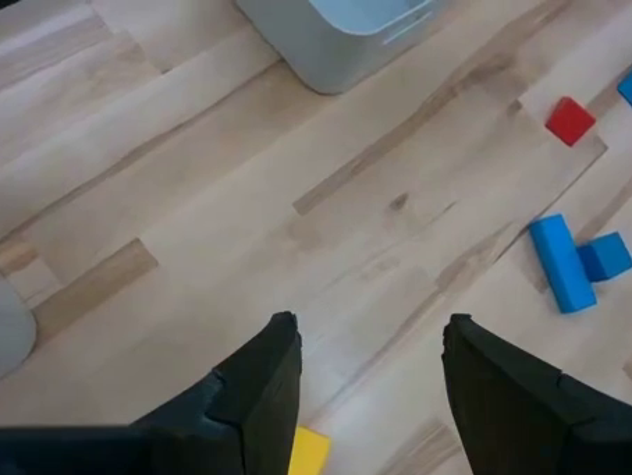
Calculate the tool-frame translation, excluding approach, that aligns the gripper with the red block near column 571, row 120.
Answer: To line the gripper up with the red block near column 571, row 120 in its own frame, it should move 19.9 cm right and 3.2 cm up.
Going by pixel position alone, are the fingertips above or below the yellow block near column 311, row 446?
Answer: The fingertips appear above the yellow block near column 311, row 446 in the image.
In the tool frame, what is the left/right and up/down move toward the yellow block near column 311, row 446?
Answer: It's 2.4 cm left and 14.8 cm down in the gripper's frame.
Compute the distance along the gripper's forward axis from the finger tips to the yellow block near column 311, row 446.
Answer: Still 12.2 cm.
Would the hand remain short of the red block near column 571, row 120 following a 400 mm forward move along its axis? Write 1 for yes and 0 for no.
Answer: 0
